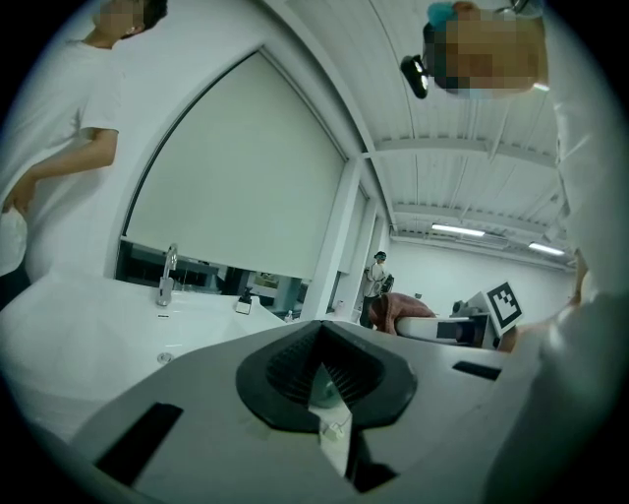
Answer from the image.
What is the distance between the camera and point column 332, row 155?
Roughly 152.6 cm from the viewpoint.
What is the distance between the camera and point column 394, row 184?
Roughly 237.1 cm from the viewpoint.
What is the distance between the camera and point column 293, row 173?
Roughly 115.1 cm from the viewpoint.
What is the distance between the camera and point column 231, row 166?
Roughly 76.2 cm from the viewpoint.
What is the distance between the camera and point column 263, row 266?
Roughly 108.3 cm from the viewpoint.
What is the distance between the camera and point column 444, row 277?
Roughly 308.2 cm from the viewpoint.
